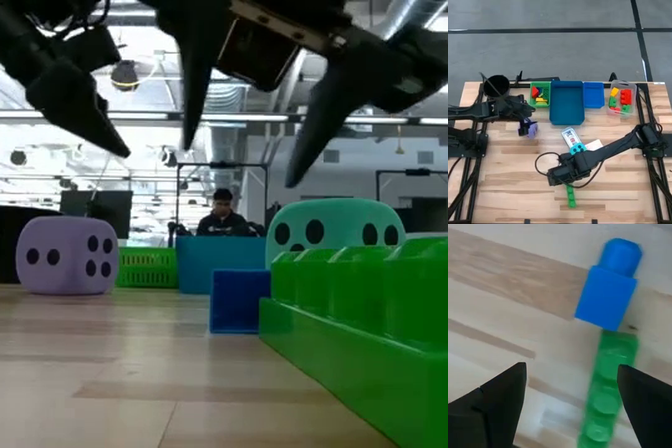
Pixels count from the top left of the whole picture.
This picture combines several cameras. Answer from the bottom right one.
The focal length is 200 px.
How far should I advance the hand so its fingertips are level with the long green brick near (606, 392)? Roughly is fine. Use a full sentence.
Counting only the direction the gripper points, the long green brick near (606, 392) is ahead of the jaw tips by 4 centimetres.
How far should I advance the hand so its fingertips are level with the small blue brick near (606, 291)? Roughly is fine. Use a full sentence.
Counting only the direction the gripper points, the small blue brick near (606, 291) is ahead of the jaw tips by 4 centimetres.
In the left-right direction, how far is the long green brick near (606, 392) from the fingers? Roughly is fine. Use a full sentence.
The lateral move that lines the hand up with the long green brick near (606, 392) is 3 centimetres to the right.
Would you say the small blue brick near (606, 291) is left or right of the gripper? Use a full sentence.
Measured against the claw, the small blue brick near (606, 291) lies right.
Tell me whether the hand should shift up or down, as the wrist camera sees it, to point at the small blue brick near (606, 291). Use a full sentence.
To point right at the small blue brick near (606, 291), the image-frame shift for the gripper is up.
